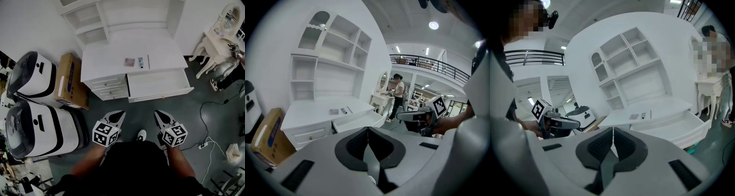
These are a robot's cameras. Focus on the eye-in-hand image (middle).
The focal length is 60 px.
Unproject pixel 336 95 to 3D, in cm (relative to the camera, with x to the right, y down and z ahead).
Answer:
(-53.2, -6.0, 94.7)

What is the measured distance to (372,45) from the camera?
1099mm

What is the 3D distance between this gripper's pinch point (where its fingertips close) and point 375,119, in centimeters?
72.2

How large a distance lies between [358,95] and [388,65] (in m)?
1.794

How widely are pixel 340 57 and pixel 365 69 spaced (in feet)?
1.466

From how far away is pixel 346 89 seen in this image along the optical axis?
3.477 ft

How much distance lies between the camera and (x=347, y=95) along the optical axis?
1107mm

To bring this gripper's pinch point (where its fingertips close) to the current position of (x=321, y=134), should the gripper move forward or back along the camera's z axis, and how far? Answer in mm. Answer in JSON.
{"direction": "forward", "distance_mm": 259}

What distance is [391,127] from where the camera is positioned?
163.9 cm

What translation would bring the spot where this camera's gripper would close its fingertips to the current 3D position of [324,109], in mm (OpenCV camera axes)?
(-424, 57, 383)

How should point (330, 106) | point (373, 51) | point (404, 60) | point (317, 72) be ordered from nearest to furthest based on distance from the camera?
point (330, 106) < point (317, 72) < point (373, 51) < point (404, 60)

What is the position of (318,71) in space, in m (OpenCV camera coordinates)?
(-0.676, -0.378, 0.636)

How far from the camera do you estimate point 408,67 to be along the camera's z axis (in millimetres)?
3124

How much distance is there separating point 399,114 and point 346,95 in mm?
1027

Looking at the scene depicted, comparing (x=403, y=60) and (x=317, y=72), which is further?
(x=403, y=60)

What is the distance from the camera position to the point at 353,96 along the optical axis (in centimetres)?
115.7

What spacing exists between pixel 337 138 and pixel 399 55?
17.729 feet

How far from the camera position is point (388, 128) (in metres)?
1.601

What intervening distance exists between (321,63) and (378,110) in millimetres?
1739

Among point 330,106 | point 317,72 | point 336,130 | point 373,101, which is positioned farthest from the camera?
point 373,101

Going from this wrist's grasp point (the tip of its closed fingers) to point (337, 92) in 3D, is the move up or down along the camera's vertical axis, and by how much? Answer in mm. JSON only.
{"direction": "up", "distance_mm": 166}

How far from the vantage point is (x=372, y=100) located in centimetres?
178.6

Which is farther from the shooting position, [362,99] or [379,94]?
[379,94]

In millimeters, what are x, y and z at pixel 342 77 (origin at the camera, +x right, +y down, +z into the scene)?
(-423, -360, 937)

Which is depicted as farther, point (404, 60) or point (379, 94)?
point (404, 60)

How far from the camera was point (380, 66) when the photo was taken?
161.9 cm

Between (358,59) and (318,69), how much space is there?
72.1cm
